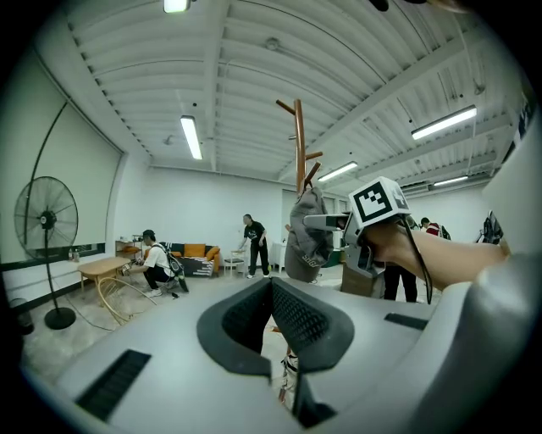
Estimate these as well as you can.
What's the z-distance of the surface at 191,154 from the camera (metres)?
3.73 m

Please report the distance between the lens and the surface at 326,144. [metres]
2.82 m

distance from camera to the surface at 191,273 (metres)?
3.46 m

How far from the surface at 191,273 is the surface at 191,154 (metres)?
3.94 m

